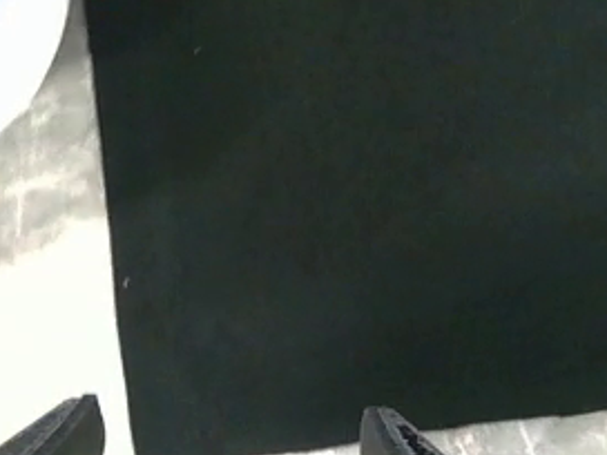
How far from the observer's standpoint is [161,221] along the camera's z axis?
274mm

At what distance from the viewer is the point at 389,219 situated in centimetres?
26.8

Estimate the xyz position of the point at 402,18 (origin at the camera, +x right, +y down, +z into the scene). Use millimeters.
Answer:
(29, -61, 267)

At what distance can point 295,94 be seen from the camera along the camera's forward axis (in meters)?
0.270

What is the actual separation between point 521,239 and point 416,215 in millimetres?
32

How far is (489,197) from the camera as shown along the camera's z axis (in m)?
0.265

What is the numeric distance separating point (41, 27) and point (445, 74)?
131mm

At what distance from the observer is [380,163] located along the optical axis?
0.268 m

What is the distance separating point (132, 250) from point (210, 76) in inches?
2.33

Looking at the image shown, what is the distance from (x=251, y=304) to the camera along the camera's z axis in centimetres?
27.2

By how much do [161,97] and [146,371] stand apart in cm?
8.6

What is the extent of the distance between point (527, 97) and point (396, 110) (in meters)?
0.038

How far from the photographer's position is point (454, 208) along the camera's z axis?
0.266 m

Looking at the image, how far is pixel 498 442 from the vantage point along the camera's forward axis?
0.880 feet

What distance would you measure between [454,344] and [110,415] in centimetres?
11.2

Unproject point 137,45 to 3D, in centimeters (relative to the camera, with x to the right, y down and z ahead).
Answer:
(-5.1, -5.5, 27.4)

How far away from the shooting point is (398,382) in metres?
0.269

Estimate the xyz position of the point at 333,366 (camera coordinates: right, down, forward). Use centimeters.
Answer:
(0.9, 4.4, 27.1)
